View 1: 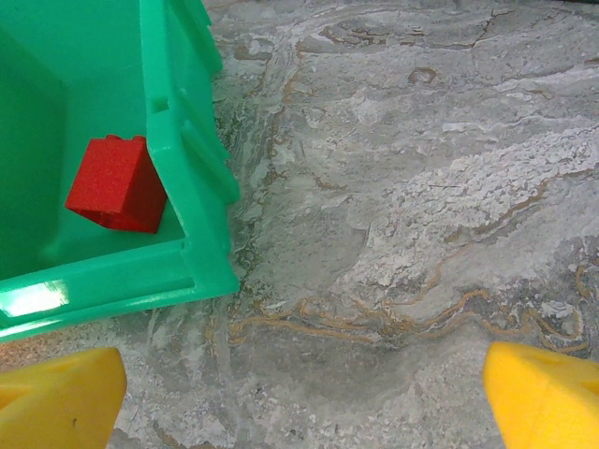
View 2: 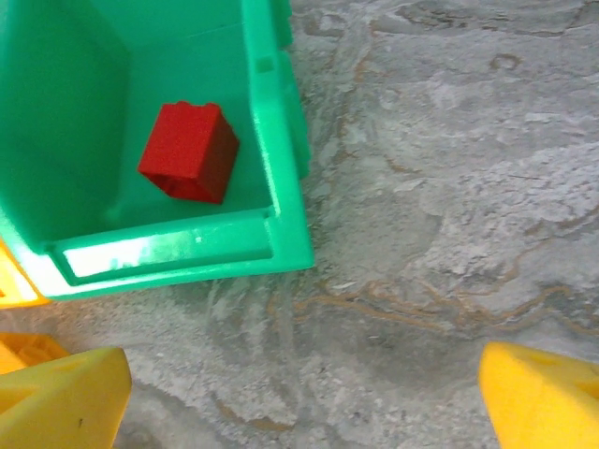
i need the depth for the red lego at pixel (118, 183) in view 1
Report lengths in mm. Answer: 171 mm from the camera.
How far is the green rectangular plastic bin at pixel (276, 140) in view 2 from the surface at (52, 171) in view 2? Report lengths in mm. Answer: Around 111 mm.
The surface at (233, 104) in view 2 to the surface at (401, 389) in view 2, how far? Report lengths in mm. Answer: Close to 171 mm.
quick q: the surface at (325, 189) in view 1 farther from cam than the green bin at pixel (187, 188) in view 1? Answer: yes
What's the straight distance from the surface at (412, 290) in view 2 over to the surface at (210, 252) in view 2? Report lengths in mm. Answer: I get 90 mm.
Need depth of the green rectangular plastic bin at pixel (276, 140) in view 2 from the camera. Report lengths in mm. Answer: 119 mm.
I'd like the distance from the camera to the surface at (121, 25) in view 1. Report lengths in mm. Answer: Roughly 212 mm.
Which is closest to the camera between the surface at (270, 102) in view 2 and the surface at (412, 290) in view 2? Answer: The surface at (270, 102) in view 2, it seems.
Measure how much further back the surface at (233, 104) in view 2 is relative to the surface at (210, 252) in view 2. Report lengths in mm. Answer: Depth difference is 64 mm.
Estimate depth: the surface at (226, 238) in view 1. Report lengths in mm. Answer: Close to 174 mm.
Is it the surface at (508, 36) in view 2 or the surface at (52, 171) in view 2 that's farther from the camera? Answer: The surface at (508, 36) in view 2 lies farther out.
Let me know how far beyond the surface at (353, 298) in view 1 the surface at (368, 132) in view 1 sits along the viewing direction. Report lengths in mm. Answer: Approximately 27 mm.
